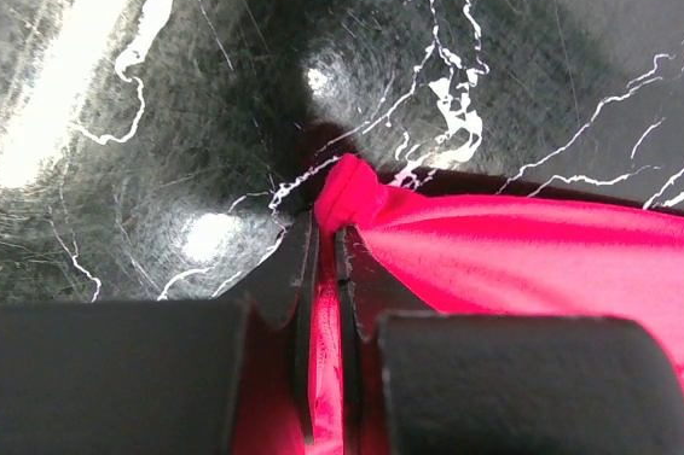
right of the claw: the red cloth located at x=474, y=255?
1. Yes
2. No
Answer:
1.
